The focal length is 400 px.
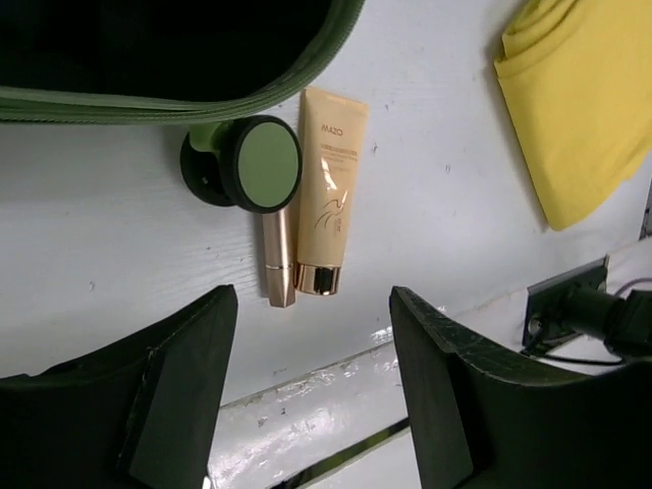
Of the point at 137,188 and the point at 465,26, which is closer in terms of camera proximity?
the point at 137,188

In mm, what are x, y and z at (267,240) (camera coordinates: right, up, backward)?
(-43, 6, -276)

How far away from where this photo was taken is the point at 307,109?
276 millimetres

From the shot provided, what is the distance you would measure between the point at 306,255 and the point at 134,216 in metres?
0.112

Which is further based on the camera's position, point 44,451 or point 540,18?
point 540,18

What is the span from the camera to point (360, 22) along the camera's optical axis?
0.286m

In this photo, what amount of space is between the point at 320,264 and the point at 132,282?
0.122 m

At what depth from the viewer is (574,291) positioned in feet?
1.743

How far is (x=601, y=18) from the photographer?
37.0 centimetres

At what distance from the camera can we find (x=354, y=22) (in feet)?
0.532

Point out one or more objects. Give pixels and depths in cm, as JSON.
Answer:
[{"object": "rose-gold lipstick", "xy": [277, 260], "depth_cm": 27.8}, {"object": "beige tube", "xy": [331, 204], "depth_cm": 28.1}]

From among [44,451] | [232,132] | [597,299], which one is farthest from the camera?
[597,299]

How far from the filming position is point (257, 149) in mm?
211

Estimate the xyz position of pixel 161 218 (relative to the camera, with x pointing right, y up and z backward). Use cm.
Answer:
(-10.4, 2.0, -24.7)

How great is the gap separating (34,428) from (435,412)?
0.077 metres

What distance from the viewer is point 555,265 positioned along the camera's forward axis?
20.58 inches

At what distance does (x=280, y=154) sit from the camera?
22.6 centimetres

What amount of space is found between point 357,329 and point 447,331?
0.872ft
